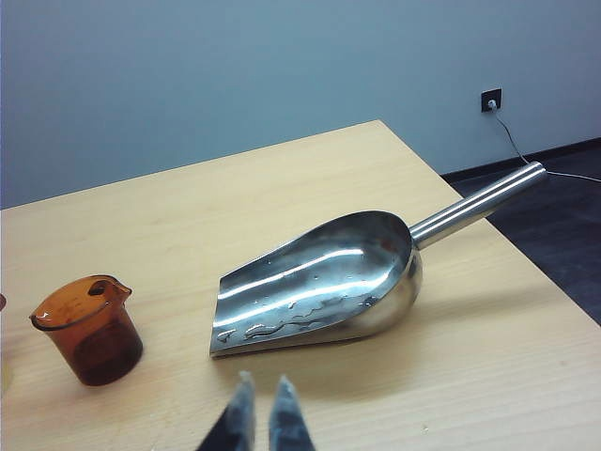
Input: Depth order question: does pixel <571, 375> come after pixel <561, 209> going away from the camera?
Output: no
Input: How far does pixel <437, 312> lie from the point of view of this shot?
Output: 0.31m
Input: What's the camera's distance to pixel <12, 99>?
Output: 1.57m
